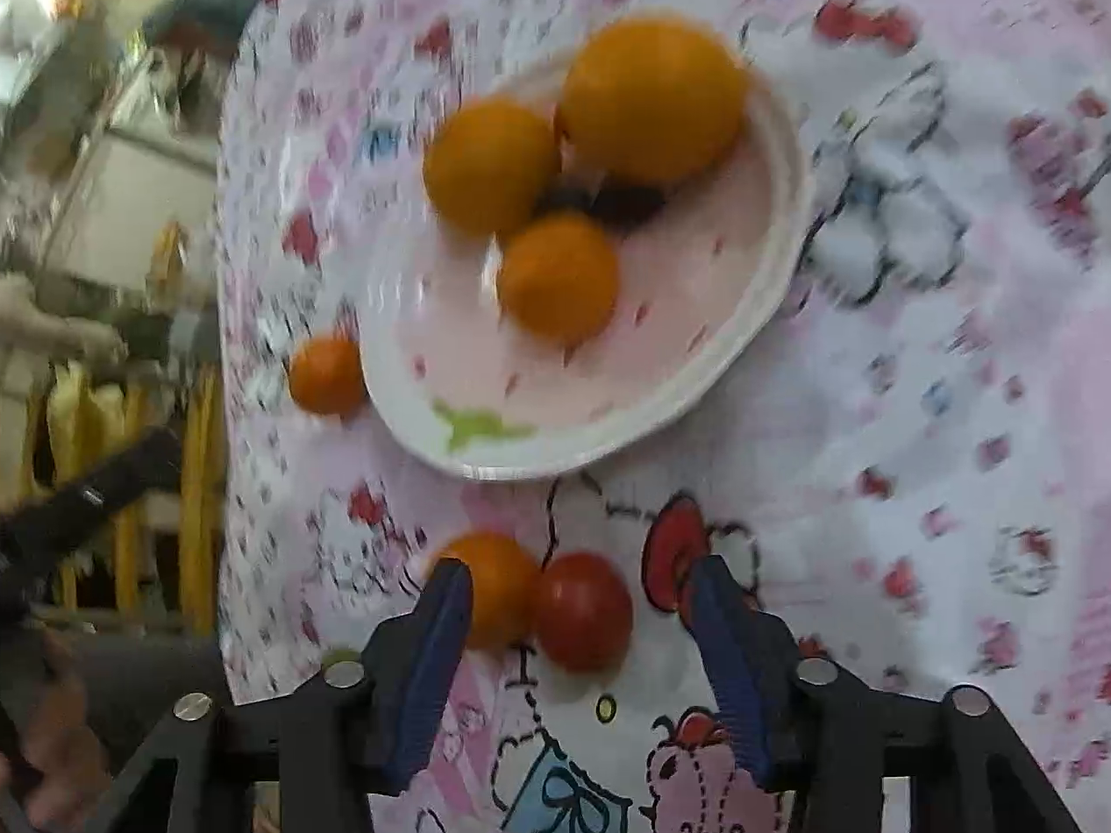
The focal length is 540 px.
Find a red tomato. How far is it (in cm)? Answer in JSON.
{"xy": [580, 595], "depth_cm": 15.8}
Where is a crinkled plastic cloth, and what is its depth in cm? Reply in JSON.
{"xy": [1004, 449], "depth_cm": 10.9}
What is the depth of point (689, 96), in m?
0.141
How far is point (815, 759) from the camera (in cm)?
5.9
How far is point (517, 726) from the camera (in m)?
0.174
